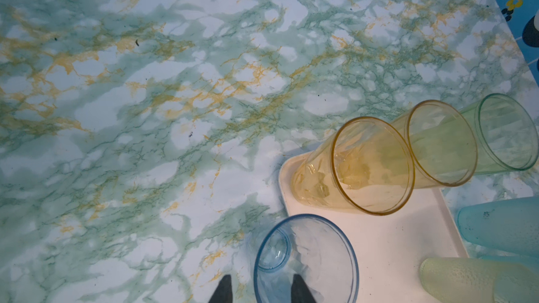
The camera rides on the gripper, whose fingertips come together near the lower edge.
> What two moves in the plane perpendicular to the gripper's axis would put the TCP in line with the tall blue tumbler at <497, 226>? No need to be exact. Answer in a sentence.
It's 14 inches to the right and 5 inches down in the gripper's frame.
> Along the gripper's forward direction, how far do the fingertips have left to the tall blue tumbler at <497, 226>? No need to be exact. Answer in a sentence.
The axial distance from the jaws to the tall blue tumbler at <497, 226> is 7 inches.
